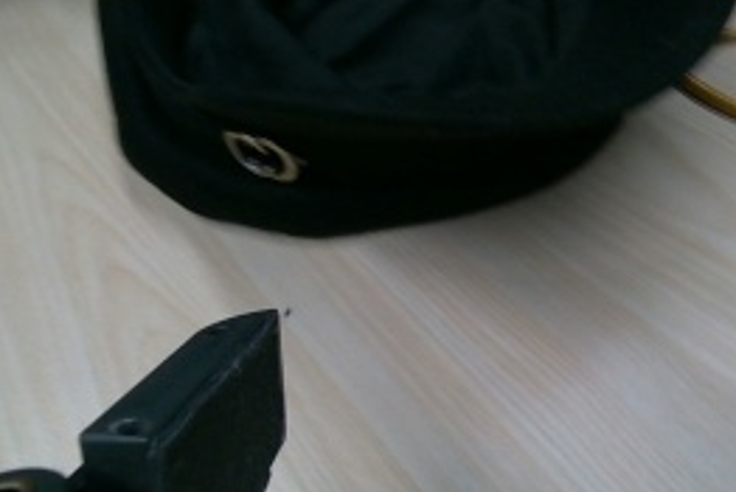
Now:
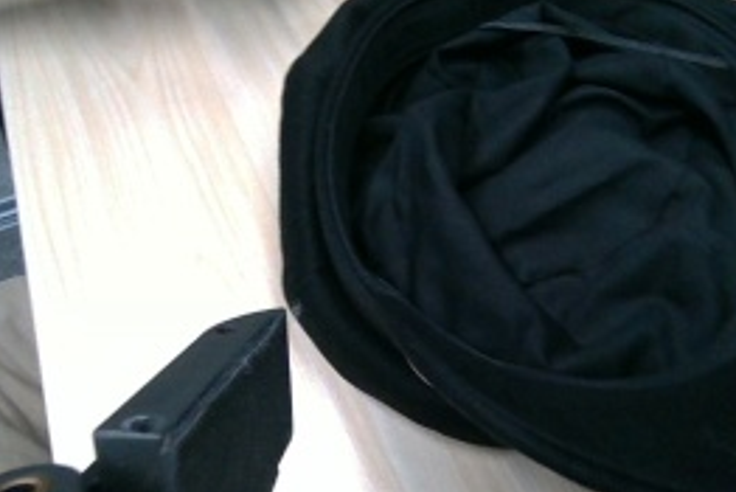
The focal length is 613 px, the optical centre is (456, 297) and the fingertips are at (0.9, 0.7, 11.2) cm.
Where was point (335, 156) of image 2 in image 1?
[145, 6]
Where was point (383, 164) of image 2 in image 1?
[200, 17]
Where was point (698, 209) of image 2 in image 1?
out of view
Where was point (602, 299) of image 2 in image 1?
[427, 93]
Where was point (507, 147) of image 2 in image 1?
out of view
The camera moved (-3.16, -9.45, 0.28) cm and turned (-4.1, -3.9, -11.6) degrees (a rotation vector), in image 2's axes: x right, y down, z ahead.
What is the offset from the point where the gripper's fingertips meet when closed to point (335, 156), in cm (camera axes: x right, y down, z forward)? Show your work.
Match in image 1: (145, 6)
Lens distortion: small
Corrected for the turn = (145, 6) rotated by (4.1, 3.9, 11.6) degrees = (253, -94)
Disparity in y = -94 - 156 = -250 px
Pixels from centre = -94 - 297 = -391 px
Depth = (focal length · move down - pixels from centre · move ahead) / disparity = (613 · (-9.45) - (-391) · 0.28) / (-250) = (-5792.85 - (-109.48)) / (-250) = -5683.37 / (-250) = 22.7 cm
Right of the camera = (x - centre x) · depth / focal length = (335 - 456) · 22.7 / 613 = -4.5 cm
Down from the camera = (y - centre y) · depth / focal length = (156 - 297) · 22.7 / 613 = -5.2 cm
From the fingertips = (right, down, depth) - fingertips = (-4.5, -5.2, 22.7) - (0.9, 0.7, 11.2) = (-5.4, -5.9, 11.5) cm
Would the fingertips close on that exact spot? no
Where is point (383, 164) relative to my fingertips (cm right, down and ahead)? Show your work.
Match in image 1: (200, 17)
Lens distortion: small
Corrected for the turn = (200, 17) rotated by (4.1, 3.9, 11.6) degrees = (305, -74)
Disparity in y = -74 - 164 = -238 px
Pixels from centre = -74 - 297 = -371 px
Depth = (focal length · move down - pixels from centre · move ahead) / disparity = (613 · (-9.45) - (-371) · 0.28) / (-238) = (-5792.85 - (-103.88)) / (-238) = -5688.97 / (-238) = 23.9 cm
Right of the camera = (x - centre x) · depth / focal length = (383 - 456) · 23.9 / 613 = -2.8 cm
Down from the camera = (y - centre y) · depth / focal length = (164 - 297) · 23.9 / 613 = -5.2 cm
From the fingertips = (right, down, depth) - fingertips = (-2.8, -5.2, 23.9) - (0.9, 0.7, 11.2) = (-3.7, -5.9, 12.7) cm
Would the fingertips close on that exact spot? no
